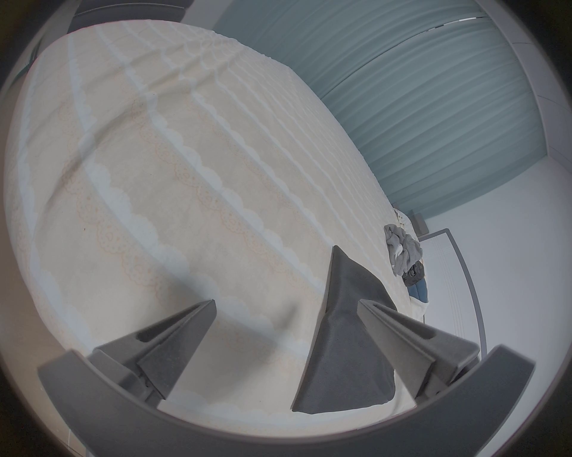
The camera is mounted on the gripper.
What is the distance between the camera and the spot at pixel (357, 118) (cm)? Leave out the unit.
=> 114.8
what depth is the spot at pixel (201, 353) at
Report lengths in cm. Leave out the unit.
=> 7.8
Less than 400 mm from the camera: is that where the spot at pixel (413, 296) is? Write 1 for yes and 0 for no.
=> 0
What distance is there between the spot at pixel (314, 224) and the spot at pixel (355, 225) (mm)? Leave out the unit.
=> 170
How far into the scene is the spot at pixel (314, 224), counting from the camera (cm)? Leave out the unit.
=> 22.4
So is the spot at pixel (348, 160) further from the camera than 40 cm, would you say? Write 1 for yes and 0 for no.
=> 1
